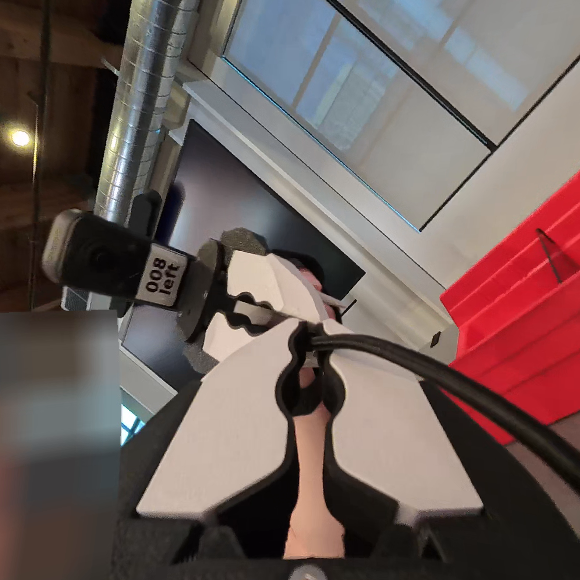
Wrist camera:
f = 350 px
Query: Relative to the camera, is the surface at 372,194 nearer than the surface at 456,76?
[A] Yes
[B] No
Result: [B]
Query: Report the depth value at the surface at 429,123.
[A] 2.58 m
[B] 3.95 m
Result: [A]
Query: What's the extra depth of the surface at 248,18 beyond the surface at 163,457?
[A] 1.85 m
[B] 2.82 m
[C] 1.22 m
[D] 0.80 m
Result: [B]
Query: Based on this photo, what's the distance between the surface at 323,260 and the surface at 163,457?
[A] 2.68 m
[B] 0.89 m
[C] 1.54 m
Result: [C]
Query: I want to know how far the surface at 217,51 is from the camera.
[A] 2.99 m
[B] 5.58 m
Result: [A]
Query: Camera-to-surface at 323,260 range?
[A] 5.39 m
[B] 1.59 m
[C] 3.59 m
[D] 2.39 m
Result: [B]
